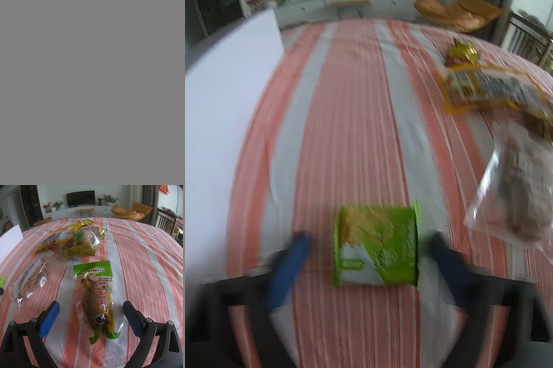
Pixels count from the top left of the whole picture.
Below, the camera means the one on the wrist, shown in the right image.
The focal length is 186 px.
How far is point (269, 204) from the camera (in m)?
0.129
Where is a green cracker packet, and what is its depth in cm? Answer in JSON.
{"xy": [377, 247], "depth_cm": 10.3}
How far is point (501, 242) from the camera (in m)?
0.114
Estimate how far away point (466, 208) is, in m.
0.127
